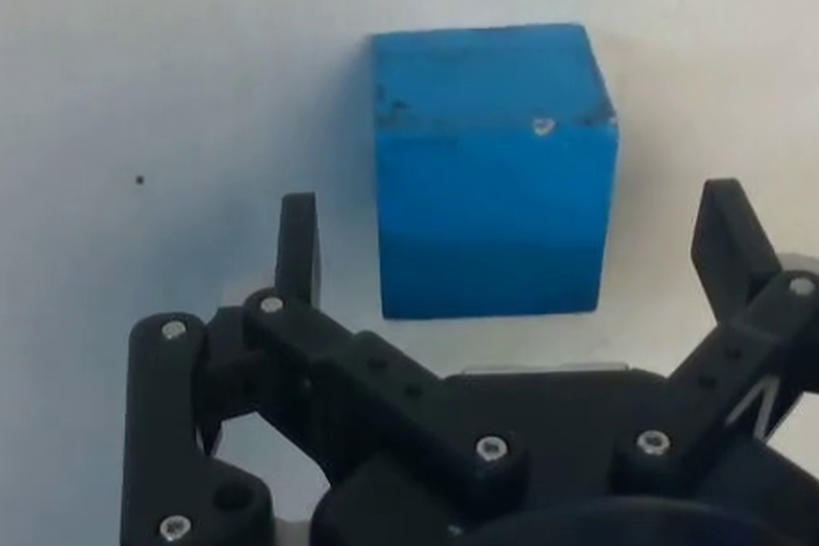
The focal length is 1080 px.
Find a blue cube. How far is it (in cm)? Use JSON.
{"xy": [495, 120], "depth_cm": 22.2}
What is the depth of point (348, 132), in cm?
27.5
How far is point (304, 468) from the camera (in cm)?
35.7
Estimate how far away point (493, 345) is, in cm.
32.2
